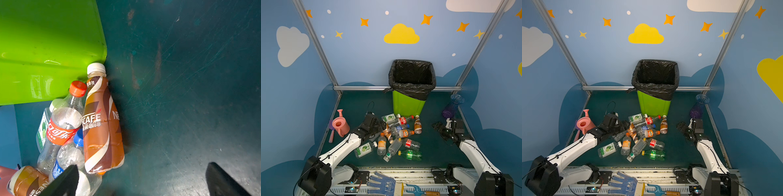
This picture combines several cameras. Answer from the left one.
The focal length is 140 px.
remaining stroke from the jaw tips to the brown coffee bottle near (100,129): 9.2 centimetres
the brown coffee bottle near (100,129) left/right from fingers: 5.2 centimetres left
